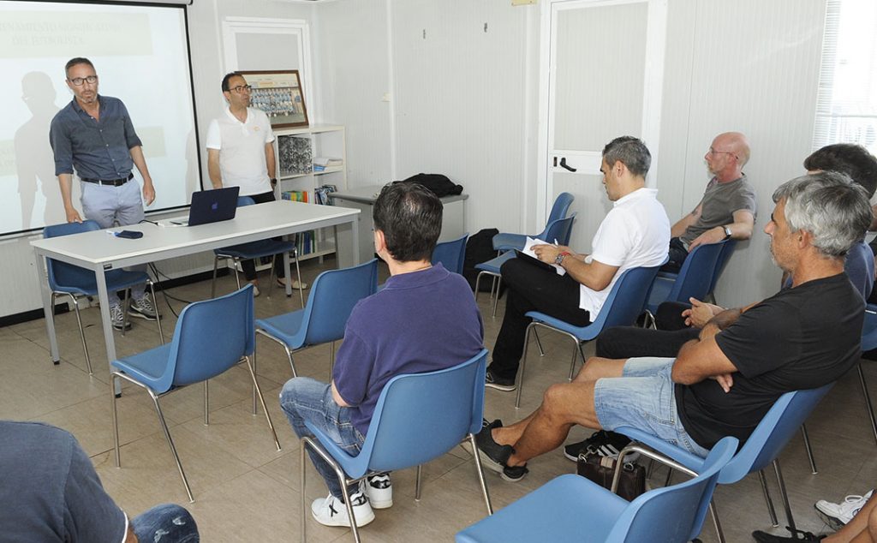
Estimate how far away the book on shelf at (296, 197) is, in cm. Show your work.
Opposite edges: (281, 194), (308, 197)
Actual size ≈ 24.7 cm
Apparent size = √((308 - 281)² + (197 - 194)²) = 27 px
Focal length ≈ 720 px
Distance = focal length · actual size / apparent size = 720 · 24.7 / 27 = 658.7 cm
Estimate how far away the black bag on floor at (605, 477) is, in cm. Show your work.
Opposite edges: (580, 458), (646, 491)
Actual size ≈ 27.5 cm
Apparent size = √((646 - 580)² + (491 - 458)²) = 74 px
Distance = focal length · actual size / apparent size = 720 · 27.5 / 74 = 267.6 cm
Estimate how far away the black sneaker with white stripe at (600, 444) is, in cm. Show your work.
Opposite edges: (564, 455), (638, 454)
Actual size ≈ 30.4 cm
Apparent size = √((638 - 564)² + (455 - 454)²) = 74 px
Distance = focal length · actual size / apparent size = 720 · 30.4 / 74 = 295.8 cm
